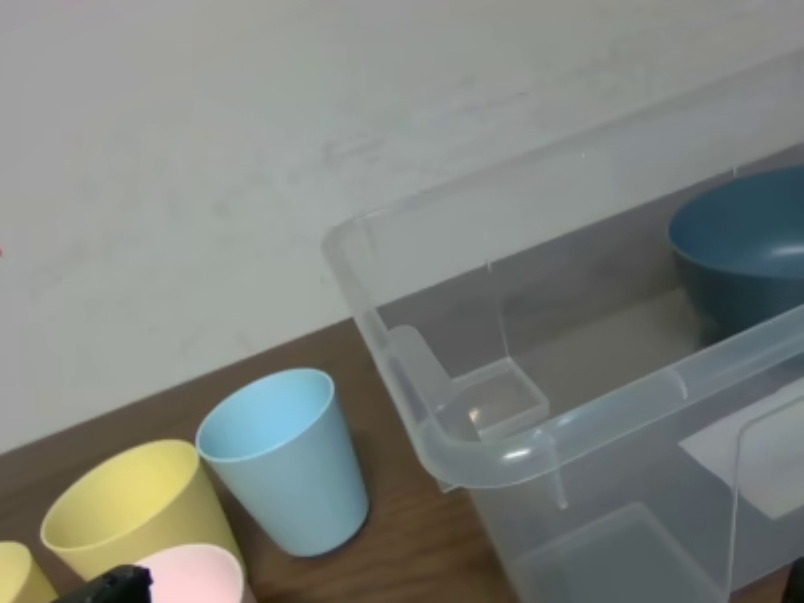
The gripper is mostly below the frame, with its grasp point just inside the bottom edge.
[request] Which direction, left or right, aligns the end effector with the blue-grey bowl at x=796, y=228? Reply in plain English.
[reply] Right, as far as I can tell.
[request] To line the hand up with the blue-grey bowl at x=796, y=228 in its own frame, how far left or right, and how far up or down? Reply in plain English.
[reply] The gripper should go 237 millimeters right and 42 millimeters down.
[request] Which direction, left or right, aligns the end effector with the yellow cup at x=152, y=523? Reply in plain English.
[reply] Left, as far as I can tell.
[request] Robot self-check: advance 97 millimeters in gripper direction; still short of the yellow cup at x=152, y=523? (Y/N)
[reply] Y
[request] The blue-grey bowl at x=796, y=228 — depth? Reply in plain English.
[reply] About 451 millimeters from the camera.
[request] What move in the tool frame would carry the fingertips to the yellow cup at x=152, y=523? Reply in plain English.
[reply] Using the gripper's own axes, the move from the fingertips to the yellow cup at x=152, y=523 is 135 millimeters left, 120 millimeters down and 160 millimeters forward.
